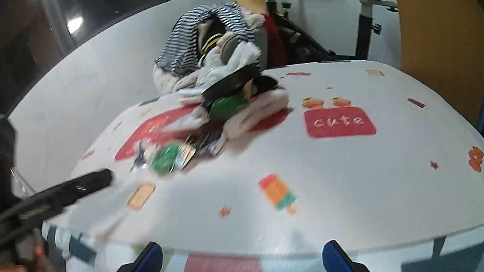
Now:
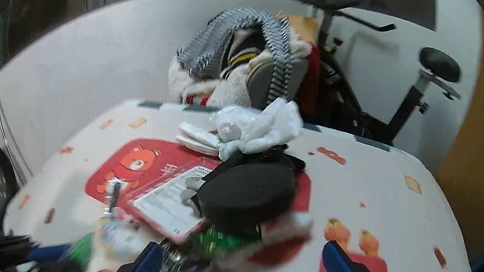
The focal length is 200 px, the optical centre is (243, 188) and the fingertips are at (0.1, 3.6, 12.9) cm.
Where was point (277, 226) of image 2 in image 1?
[259, 99]
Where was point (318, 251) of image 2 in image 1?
[301, 113]
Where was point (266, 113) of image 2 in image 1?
[234, 54]
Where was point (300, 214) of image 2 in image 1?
[274, 90]
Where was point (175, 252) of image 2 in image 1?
[196, 142]
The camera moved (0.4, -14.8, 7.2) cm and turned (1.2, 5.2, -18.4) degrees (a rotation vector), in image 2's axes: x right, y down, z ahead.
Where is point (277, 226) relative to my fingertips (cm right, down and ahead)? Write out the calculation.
Same point in image 1: (259, 99)
Lens distortion: too large to triangulate
Depth: about 19.2 cm
Right of the camera = (x - centre x) * depth / focal length = (277 - 243) * 19.2 / 200 = 3.3 cm
Down from the camera = (y - centre y) * depth / focal length = (226 - 188) * 19.2 / 200 = 3.6 cm
Offset = (right, down, depth) - fingertips = (3.3, 3.6, 19.2) - (0.1, 3.6, 12.9) = (3.2, 0.0, 6.3) cm
Would the fingertips close on that exact spot? no
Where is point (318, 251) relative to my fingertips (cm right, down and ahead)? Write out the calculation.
Same point in image 1: (301, 113)
Lens distortion: too large to triangulate
Depth: about 20.9 cm
Right of the camera: about 8.6 cm
Down from the camera: about 7.2 cm
Offset = (right, down, depth) - fingertips = (8.6, 7.2, 20.9) - (0.1, 3.6, 12.9) = (8.5, 3.6, 8.0) cm
Would the fingertips close on that exact spot? no
